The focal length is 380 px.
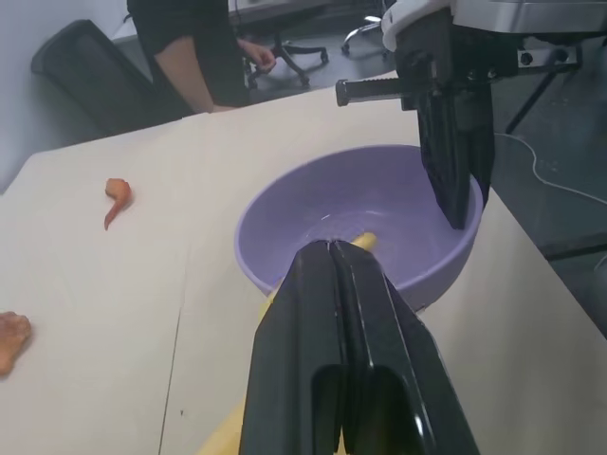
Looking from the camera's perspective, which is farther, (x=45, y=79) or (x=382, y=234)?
(x=45, y=79)

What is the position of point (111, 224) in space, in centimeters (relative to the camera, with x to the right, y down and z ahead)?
(-28.5, -0.6, 55.3)

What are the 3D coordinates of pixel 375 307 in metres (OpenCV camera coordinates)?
(0.012, 0.014, 0.065)

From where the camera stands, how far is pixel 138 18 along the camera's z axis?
0.813 metres

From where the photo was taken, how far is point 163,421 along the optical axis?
0.316 meters

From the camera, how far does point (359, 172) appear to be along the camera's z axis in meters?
0.266

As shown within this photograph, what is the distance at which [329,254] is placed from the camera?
0.266 ft

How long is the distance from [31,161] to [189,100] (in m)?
0.367

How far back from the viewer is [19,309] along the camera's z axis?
1.489 feet

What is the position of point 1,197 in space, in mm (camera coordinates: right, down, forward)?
(-568, -58, 694)

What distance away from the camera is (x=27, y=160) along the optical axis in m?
0.757

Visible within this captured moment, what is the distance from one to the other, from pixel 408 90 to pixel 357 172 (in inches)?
3.07

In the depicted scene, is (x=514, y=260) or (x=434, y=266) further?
(x=514, y=260)

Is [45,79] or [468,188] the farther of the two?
[45,79]

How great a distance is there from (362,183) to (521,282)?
0.207 meters

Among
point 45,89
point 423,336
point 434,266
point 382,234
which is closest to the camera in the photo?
point 423,336

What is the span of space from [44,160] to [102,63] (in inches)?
10.90

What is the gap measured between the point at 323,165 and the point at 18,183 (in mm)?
787

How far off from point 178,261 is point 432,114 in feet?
1.170

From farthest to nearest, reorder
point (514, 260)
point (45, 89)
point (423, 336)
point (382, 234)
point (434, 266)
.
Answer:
1. point (45, 89)
2. point (514, 260)
3. point (382, 234)
4. point (434, 266)
5. point (423, 336)

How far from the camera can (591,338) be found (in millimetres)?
308

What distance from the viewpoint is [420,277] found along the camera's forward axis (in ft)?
0.532

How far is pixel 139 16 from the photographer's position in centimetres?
81.0
